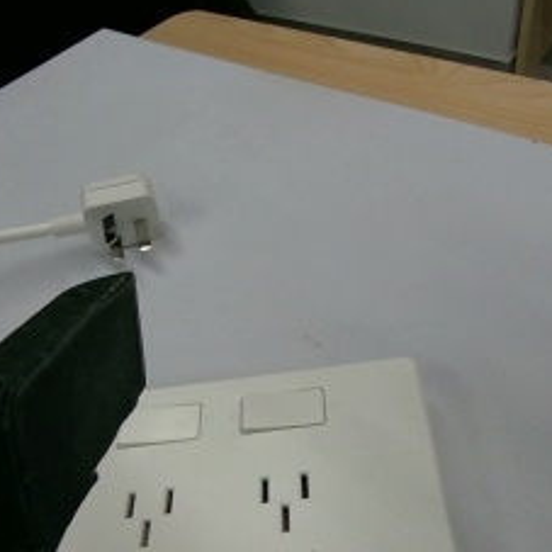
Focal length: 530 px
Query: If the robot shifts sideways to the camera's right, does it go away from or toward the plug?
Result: away from
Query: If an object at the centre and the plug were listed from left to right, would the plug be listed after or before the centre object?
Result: before
